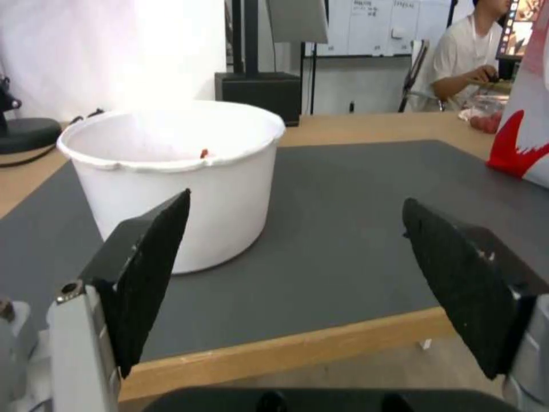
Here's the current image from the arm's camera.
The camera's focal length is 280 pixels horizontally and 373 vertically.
**Question:** Which is nearer in depth, the surface at (380,216) or the surface at (533,84)? Reply in plain English.
**Answer:** The surface at (380,216) is closest.

**Question:** Find which of the surface at (116,198) and the surface at (114,246) lies farther from the camera. Reply in plain English.
**Answer:** The surface at (116,198), it's more distant.

**Question:** What's the depth of the surface at (168,165) in this frame? Reply in plain English.
**Answer:** Approximately 22.8 centimeters.

**Question:** please estimate depth for the surface at (107,219)
Reply in plain English.
**Answer:** Its depth is about 26.8 centimeters.

**Question:** Let me know the depth of the surface at (342,75). Reply in plain English.
**Answer:** 321.0 centimeters from the camera.

